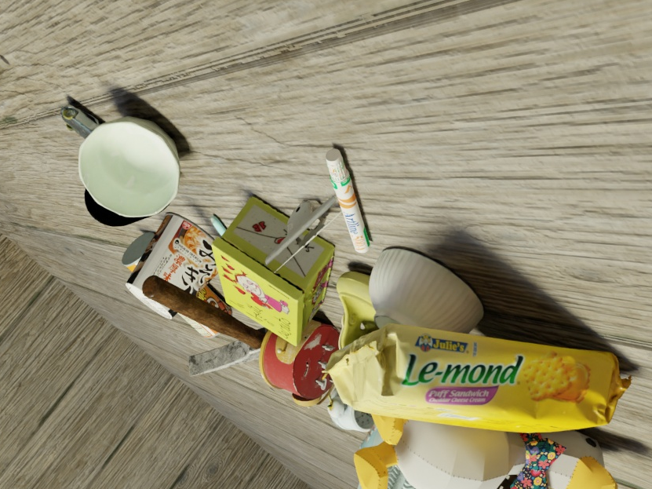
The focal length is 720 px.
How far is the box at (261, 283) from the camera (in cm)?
89.0
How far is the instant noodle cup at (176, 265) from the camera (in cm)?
108.5
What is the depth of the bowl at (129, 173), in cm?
82.7
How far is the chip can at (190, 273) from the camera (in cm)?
128.4
